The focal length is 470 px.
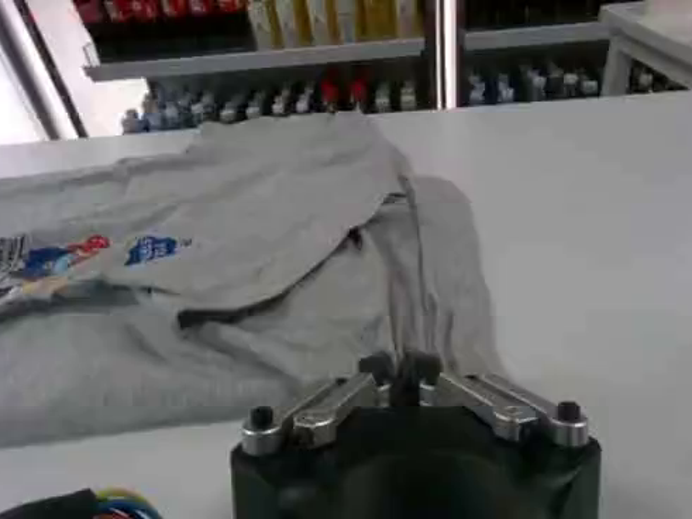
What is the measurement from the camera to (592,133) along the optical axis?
0.424m

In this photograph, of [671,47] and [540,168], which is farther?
[671,47]

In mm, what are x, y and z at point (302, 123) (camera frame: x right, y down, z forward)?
(-45, -145, 510)

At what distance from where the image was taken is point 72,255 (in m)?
0.353

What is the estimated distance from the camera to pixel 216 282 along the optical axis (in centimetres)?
29.7

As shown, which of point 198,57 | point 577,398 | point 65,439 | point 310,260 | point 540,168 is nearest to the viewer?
point 577,398

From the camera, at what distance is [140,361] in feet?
0.831

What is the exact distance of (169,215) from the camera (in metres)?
0.385

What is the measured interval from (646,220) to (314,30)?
1068mm

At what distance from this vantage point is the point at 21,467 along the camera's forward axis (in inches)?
8.55

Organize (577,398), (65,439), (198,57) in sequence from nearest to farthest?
(577,398)
(65,439)
(198,57)

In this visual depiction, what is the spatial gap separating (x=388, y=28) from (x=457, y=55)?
198mm

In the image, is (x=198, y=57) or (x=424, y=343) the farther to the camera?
(x=198, y=57)

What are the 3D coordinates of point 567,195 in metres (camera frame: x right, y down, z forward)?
(0.168, -0.049, 0.340)

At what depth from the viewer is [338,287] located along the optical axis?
282mm

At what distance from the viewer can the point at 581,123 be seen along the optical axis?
0.446 m

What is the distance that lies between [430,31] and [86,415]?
108.4 cm

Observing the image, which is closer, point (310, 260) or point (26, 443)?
point (26, 443)

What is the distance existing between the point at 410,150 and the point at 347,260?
18.2 centimetres

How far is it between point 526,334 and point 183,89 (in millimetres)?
1491

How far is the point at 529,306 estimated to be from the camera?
250 mm

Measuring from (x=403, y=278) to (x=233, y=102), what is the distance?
123.7 centimetres

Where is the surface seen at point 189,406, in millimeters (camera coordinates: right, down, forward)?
(-74, 70, 227)
